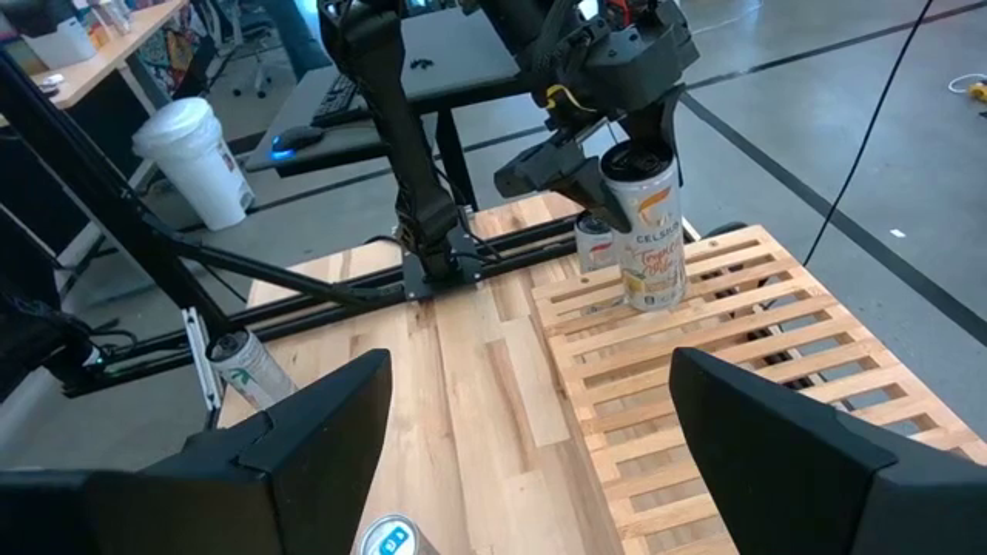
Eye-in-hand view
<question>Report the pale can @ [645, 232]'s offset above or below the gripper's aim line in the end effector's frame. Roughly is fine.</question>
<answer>Move the gripper 5 cm down.</answer>
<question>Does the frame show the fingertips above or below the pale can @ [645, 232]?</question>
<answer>In the frame, the fingertips are below the pale can @ [645, 232].</answer>
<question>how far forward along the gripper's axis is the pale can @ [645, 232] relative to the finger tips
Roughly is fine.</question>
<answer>Around 29 cm forward.</answer>
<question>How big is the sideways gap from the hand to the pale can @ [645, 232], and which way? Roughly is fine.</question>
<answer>11 cm to the right, more or less.</answer>
